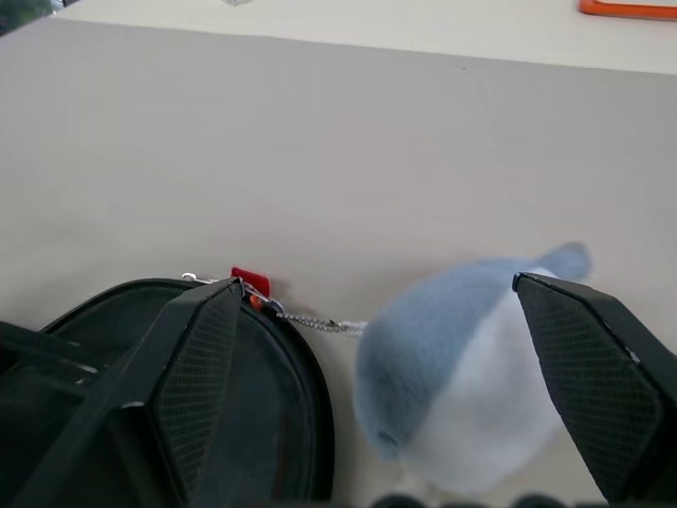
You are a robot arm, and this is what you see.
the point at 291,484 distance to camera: 151 millimetres
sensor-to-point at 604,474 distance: 71 millimetres
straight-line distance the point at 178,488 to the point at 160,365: 20 millimetres
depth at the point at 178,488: 65 millimetres
